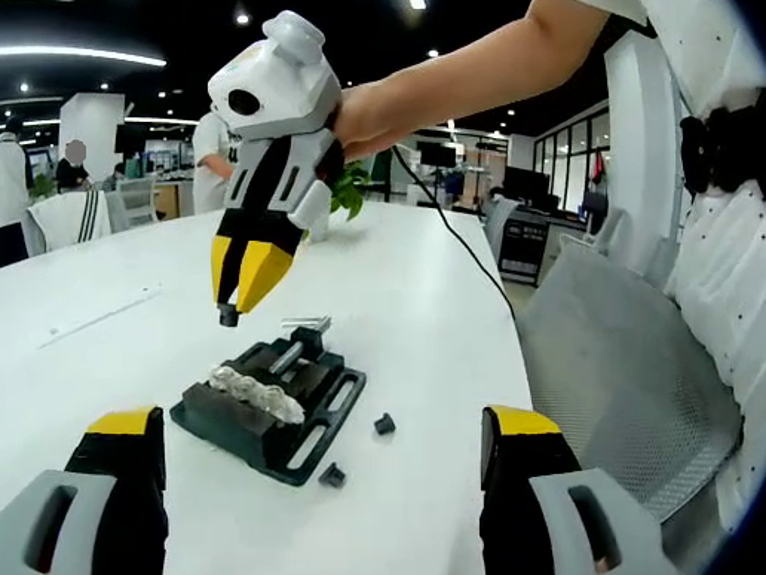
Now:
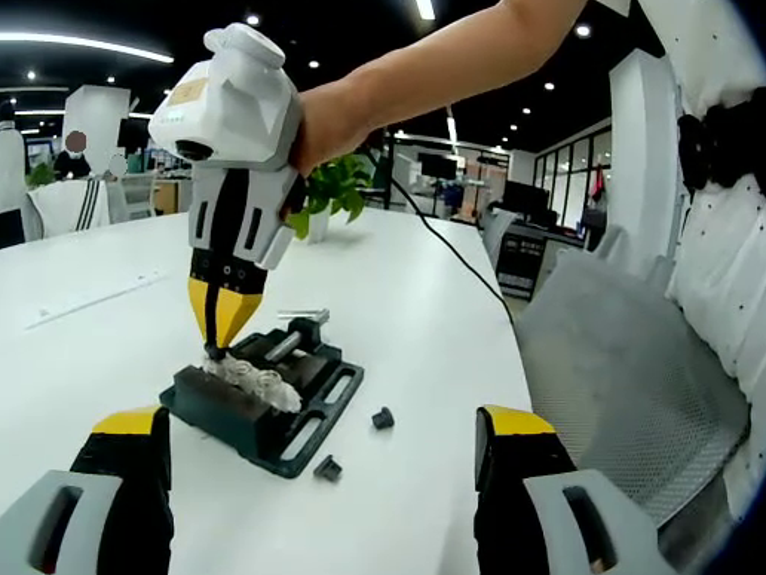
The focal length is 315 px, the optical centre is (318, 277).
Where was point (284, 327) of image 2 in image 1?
[287, 336]
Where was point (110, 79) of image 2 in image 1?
[104, 86]
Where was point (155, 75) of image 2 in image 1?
[148, 78]
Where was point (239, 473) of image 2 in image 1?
[248, 483]
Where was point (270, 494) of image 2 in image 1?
[278, 503]
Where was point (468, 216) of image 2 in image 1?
[469, 202]
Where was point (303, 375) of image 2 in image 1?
[306, 385]
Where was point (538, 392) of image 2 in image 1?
[539, 392]
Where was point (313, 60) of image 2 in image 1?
hidden
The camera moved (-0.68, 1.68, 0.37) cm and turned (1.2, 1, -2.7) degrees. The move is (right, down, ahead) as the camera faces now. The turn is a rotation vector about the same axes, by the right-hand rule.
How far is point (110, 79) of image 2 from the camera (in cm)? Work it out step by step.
In image 1: (104, 86)
Lens distortion: too large to triangulate
Estimated depth: about 360.6 cm
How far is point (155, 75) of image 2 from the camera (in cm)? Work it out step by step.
In image 1: (148, 78)
Lens distortion: too large to triangulate
Estimated depth: about 392.9 cm
